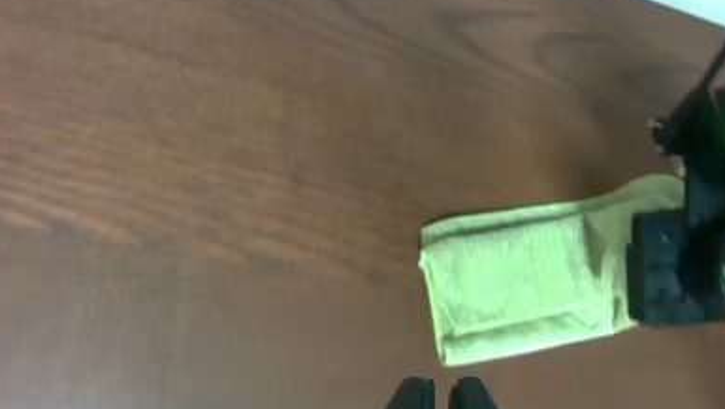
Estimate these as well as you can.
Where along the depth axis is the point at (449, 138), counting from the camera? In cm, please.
~52.9 cm.
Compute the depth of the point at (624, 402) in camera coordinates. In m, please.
~0.504 m.
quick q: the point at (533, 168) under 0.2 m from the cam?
No.
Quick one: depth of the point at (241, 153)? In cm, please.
~48.4 cm.
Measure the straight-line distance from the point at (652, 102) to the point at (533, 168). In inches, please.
~6.6 in.
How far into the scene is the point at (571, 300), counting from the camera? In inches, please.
~19.7 in.
